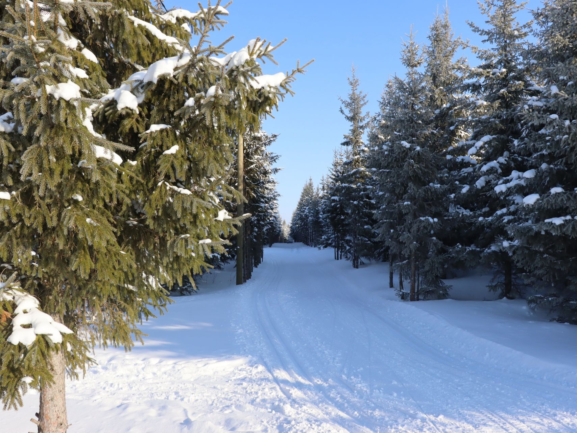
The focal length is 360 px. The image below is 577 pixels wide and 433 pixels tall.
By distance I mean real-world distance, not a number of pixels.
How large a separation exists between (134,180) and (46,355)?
196cm

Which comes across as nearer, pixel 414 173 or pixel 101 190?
pixel 101 190

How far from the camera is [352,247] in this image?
32324 millimetres

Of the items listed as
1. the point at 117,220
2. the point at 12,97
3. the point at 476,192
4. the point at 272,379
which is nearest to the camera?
the point at 12,97

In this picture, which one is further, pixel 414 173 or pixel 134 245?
pixel 414 173

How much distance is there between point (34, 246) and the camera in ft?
12.8

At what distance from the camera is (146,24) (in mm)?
4449

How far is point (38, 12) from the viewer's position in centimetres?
337

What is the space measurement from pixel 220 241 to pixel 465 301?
1425 centimetres

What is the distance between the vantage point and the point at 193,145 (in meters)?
4.21

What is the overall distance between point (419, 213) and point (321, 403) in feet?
37.6

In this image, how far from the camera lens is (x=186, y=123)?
4253 mm

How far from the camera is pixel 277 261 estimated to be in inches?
1685

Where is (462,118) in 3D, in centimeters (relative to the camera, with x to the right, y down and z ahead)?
(860, -486, 1752)

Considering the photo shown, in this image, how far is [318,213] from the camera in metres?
55.8

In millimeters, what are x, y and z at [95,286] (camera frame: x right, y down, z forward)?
(-2132, 767, 3947)

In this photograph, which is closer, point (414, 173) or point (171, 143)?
point (171, 143)

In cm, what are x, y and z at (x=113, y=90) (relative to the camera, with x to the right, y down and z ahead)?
(-194, -140, 397)

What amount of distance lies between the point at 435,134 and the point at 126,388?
16.9m

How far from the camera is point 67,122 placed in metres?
3.34

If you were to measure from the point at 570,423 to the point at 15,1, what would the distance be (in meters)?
9.40

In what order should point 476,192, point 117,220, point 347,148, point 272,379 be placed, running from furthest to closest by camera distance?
point 347,148, point 476,192, point 272,379, point 117,220

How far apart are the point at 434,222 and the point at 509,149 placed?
173 inches
